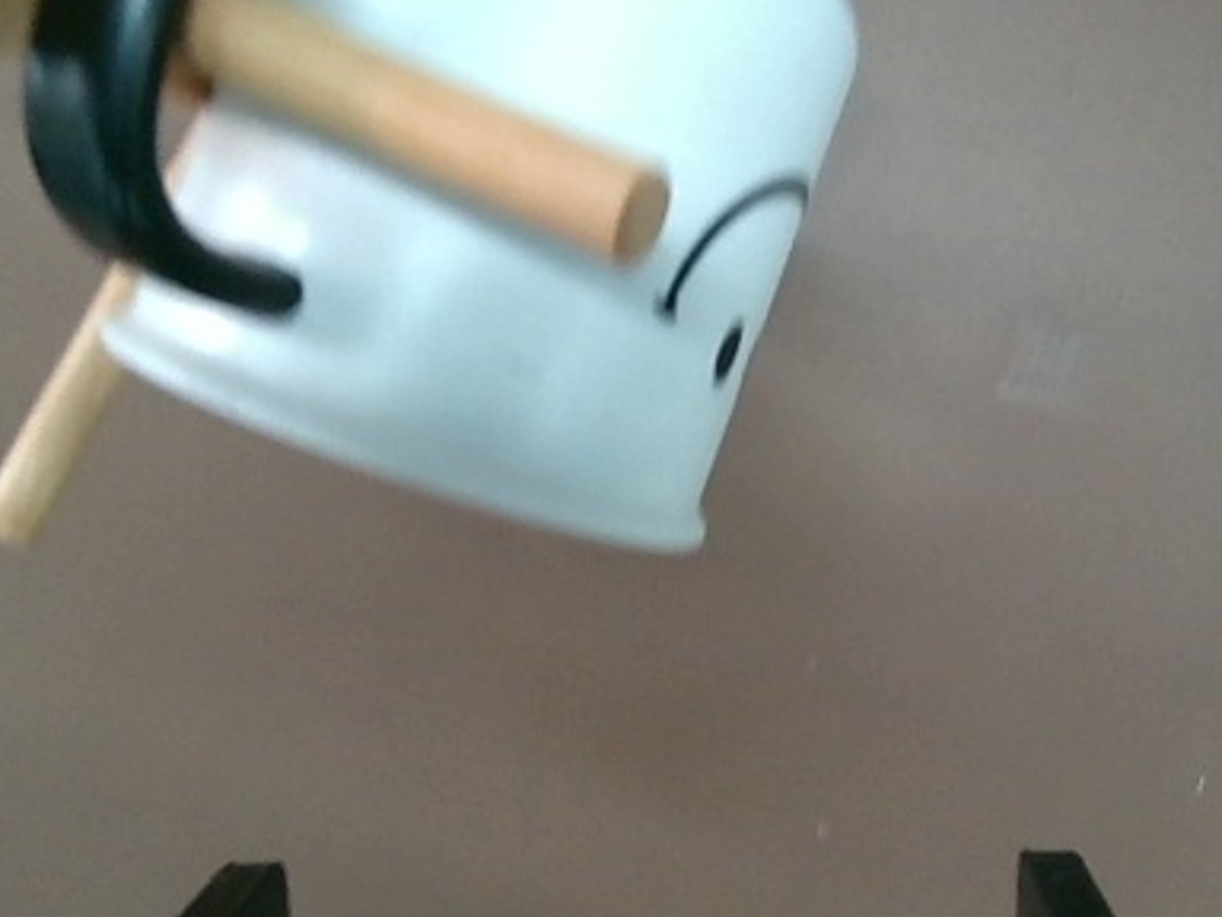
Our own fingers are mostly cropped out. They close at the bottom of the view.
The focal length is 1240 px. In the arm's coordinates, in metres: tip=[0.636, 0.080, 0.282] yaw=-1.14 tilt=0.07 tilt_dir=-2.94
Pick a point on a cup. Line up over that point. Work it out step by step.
Cup: pixel (571, 23)
Where the gripper would land: (723, 467)
Error right in the picture ≈ -0.008 m
Error up in the picture ≈ 0.112 m
Picture right, in the arm's axes = (cos(yaw), sin(yaw)) = (cos(-1.14), sin(-1.14)) = (0.418, -0.909)
Picture up, in the arm's axes = (-sin(yaw), cos(yaw)) = (0.909, 0.418)
Move = error right · picture right + error up · picture up = -0.008 · (0.418, -0.909) + 0.112 · (0.909, 0.418) = (0.098, 0.054) m
New position = tip + move = (0.636, 0.080) + (0.098, 0.054) = (0.734, 0.134) m
Distance to move = √(0.098² + 0.054²) = 0.112 m
Lined up before the move (within 0.02 m)? 0.112 ≥ 0.02, so no
